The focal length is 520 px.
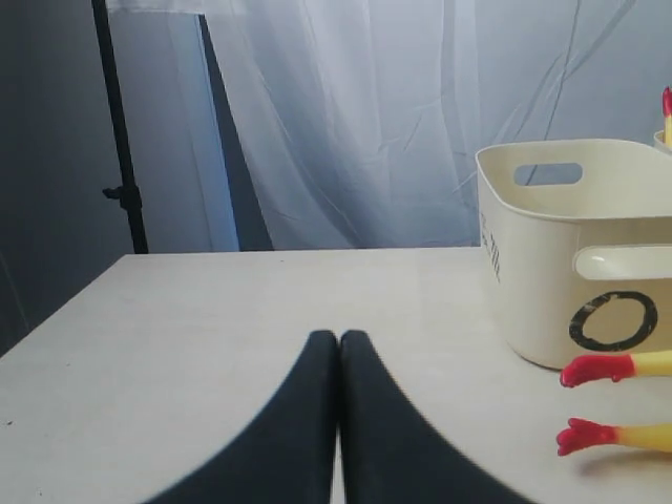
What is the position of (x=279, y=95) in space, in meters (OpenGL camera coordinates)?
(-0.092, 0.226, -0.875)

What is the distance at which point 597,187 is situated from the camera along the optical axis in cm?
59.9

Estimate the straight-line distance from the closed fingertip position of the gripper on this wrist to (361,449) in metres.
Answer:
0.049

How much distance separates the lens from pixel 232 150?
101.7cm

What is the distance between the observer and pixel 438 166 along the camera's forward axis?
0.826m

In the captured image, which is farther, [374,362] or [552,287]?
[552,287]

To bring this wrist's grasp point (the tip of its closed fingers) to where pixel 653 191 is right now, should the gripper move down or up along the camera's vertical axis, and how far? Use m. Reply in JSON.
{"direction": "up", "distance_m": 0.070}

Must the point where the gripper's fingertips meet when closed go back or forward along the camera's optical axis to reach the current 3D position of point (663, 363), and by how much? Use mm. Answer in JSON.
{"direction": "forward", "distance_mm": 203}

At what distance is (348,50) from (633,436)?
0.624 metres

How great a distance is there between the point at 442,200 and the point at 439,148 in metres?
0.088

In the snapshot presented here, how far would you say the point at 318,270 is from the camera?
2.171 feet

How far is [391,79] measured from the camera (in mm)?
782

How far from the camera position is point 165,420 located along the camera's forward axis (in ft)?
1.415

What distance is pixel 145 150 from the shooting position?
111.2 cm

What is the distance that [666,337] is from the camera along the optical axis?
418mm

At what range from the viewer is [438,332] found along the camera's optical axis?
1.686ft

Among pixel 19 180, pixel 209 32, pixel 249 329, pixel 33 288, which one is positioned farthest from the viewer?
pixel 33 288

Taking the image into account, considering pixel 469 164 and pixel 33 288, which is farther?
pixel 33 288

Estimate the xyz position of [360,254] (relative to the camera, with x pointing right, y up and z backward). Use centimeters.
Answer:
(3.5, -3.5, -69.7)

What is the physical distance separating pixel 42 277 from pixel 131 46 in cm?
57.9

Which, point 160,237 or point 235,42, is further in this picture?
point 160,237

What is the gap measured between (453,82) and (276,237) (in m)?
0.466

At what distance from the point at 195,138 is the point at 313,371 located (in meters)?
1.042

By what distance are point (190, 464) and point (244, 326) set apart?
184 mm

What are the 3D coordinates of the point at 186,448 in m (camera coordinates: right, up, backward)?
(-0.114, -0.169, -0.400)

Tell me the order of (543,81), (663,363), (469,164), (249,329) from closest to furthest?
(663,363) → (249,329) → (543,81) → (469,164)

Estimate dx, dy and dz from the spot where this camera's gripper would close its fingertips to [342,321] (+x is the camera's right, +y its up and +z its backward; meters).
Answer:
(0.007, -0.067, -0.426)
